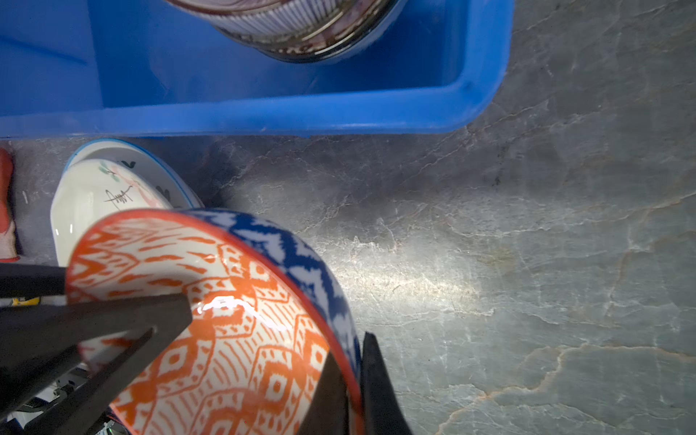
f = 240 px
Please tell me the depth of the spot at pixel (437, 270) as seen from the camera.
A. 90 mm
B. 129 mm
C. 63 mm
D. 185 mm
D
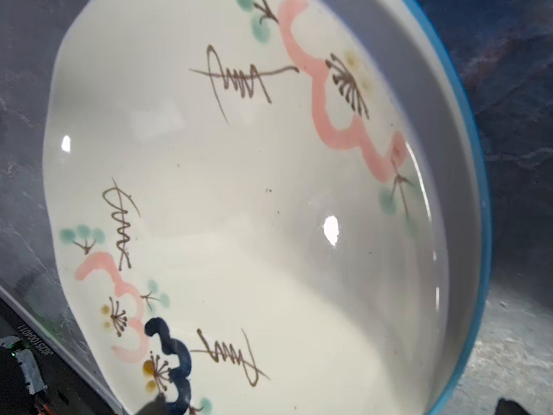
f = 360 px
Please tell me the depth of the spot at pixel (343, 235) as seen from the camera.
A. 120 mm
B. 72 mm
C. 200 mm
A
